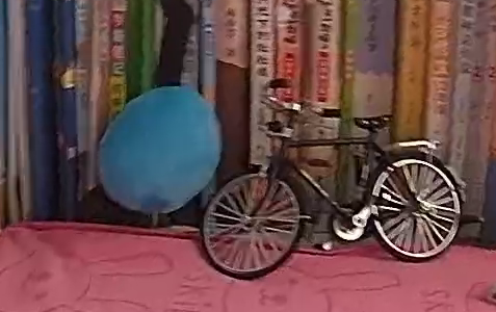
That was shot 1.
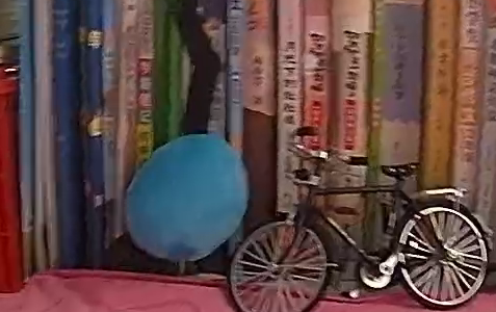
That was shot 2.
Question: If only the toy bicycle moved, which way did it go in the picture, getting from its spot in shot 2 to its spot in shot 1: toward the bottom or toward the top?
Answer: toward the top

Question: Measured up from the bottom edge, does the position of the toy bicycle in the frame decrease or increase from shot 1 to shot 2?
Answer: decrease

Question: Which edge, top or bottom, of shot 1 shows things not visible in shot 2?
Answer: bottom

